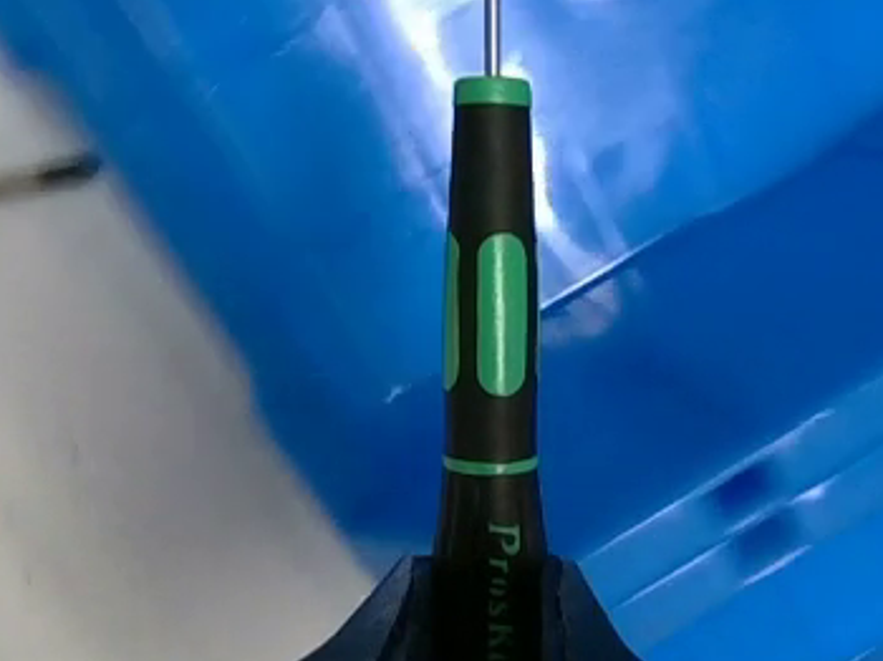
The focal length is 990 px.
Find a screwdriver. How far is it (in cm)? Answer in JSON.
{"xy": [490, 523], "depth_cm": 13.0}
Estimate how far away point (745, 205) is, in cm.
24.1
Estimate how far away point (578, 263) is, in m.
0.243
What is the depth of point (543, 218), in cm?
23.8
